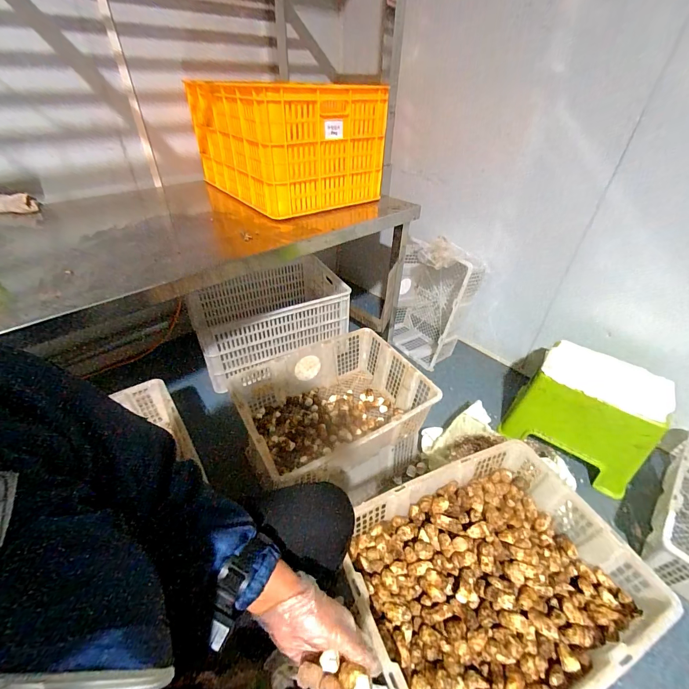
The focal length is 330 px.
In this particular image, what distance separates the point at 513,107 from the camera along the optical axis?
45.26 inches

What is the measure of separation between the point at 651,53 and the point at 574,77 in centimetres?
17.2

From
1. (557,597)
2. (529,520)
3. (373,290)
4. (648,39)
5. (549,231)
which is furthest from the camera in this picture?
(373,290)

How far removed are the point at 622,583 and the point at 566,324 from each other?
894 millimetres

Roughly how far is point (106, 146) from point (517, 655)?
1.51 m

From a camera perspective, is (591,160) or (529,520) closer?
(529,520)

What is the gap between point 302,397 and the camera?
1.00m

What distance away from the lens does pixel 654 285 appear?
1.03 metres

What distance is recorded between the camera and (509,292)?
54.71 inches

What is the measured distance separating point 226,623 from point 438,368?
1194 millimetres

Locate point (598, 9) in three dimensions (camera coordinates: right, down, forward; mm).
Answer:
(672, -886, 883)

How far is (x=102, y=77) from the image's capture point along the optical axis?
913mm

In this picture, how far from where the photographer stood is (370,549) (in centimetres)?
65.2

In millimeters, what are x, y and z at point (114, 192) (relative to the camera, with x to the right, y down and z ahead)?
(-718, -474, 1042)

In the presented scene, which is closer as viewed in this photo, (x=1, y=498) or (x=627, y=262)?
(x=1, y=498)

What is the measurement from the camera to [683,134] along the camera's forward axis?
918 millimetres

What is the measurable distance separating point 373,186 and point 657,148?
82.8 cm

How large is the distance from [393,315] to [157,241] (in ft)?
3.44

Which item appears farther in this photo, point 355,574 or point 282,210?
point 282,210

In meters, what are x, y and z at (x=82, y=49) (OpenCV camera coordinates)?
(-0.679, -0.765, 0.866)

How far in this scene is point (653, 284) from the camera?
1.03 meters

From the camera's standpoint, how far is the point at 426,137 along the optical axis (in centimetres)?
130.0

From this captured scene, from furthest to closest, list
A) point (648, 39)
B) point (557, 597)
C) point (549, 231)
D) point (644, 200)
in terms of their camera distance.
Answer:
point (549, 231) > point (644, 200) > point (648, 39) > point (557, 597)
